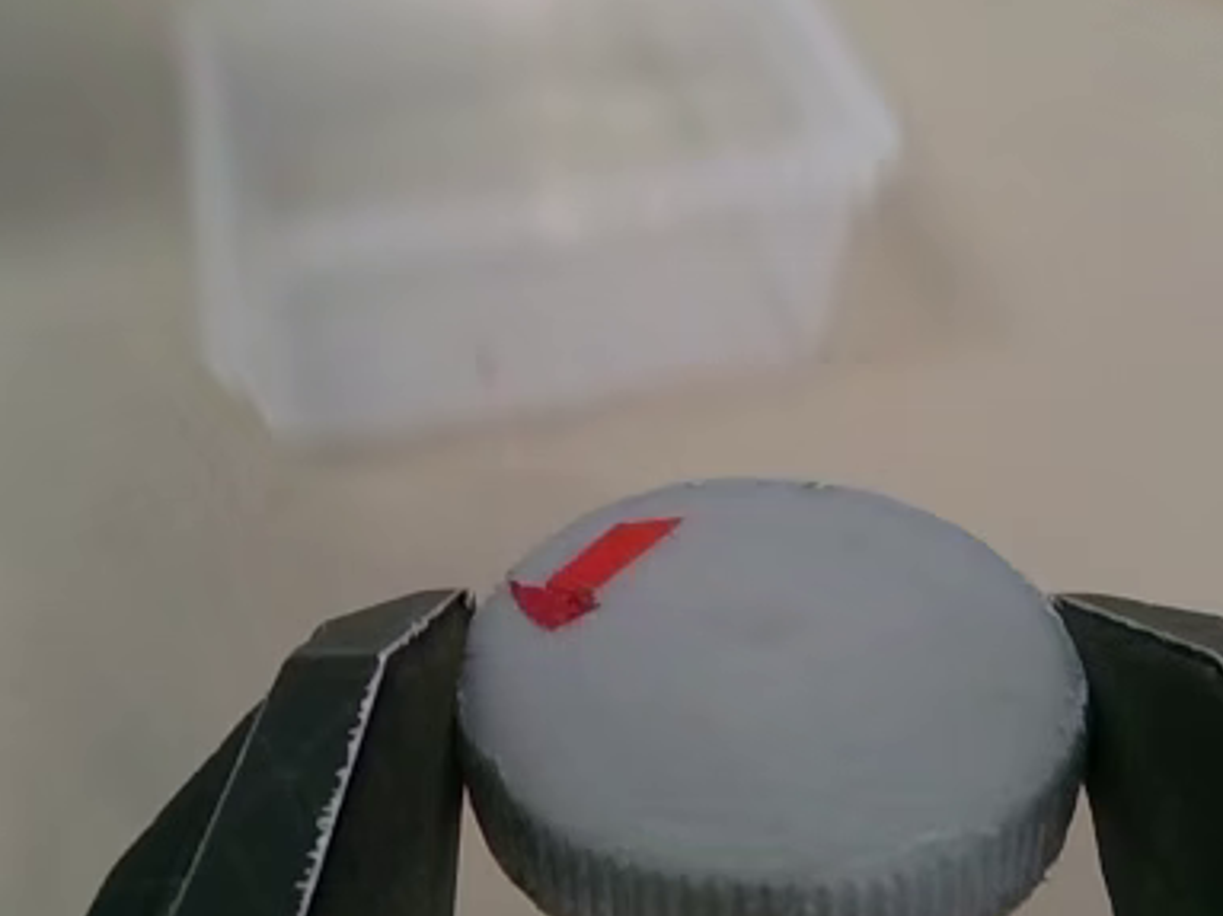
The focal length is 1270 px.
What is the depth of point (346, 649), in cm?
8.2
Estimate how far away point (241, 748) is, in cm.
7.3
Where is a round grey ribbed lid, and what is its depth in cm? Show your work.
Pixel: (777, 710)
Endpoints: (464, 729), (1080, 729)
Span in pixels = 1080 − 464 = 616 px
True span ≈ 4.3 cm
Depth = focal length × true span / span in pixels = 1270 × 4.3 / 616 = 8.9 cm
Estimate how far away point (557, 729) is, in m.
0.087
